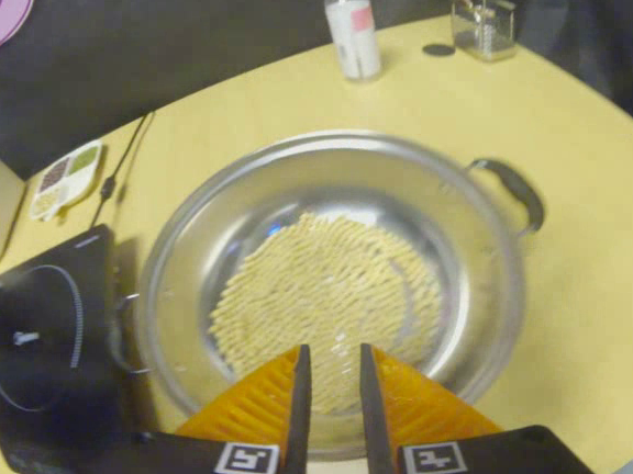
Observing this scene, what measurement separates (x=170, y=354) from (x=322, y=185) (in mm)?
200

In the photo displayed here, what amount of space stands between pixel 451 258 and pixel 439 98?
0.278 m

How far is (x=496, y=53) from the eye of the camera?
1.340 feet

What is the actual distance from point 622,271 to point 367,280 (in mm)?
238

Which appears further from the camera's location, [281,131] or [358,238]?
[281,131]

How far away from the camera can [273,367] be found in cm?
12.8

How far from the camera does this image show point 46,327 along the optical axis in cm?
27.4

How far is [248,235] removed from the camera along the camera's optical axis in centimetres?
31.0

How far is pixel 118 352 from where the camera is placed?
26.3cm

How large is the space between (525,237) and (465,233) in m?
0.087

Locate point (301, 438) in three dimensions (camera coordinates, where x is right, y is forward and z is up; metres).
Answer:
(-0.005, 0.086, -0.066)

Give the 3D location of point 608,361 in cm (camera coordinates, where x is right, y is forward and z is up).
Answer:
(22.8, 19.2, -12.2)

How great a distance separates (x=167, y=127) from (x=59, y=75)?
0.244 metres

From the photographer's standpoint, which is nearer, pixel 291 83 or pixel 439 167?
pixel 439 167

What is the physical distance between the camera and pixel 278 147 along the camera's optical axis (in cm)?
28.5

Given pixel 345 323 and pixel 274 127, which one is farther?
pixel 274 127

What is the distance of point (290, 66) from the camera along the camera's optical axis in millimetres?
543

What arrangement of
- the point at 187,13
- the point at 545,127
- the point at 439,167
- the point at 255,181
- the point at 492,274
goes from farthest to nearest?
the point at 187,13, the point at 545,127, the point at 255,181, the point at 439,167, the point at 492,274

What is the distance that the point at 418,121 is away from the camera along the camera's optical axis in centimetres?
39.2

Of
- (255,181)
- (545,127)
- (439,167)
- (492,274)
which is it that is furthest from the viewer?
(545,127)

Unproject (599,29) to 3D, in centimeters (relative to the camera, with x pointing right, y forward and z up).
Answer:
(70.8, 50.8, 56.8)

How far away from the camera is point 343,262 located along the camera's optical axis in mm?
289

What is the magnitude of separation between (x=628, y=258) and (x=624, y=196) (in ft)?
0.276
